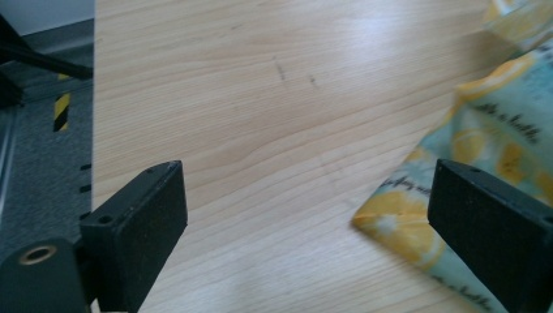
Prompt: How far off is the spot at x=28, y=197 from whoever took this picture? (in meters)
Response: 0.852 m

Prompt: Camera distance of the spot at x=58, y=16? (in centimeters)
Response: 115.9 cm

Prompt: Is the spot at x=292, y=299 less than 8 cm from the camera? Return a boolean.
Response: False

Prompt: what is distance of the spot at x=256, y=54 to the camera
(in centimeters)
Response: 24.1 cm

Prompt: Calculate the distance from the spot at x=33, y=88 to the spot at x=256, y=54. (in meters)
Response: 1.284 m

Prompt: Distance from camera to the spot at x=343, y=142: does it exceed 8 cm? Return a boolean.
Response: True

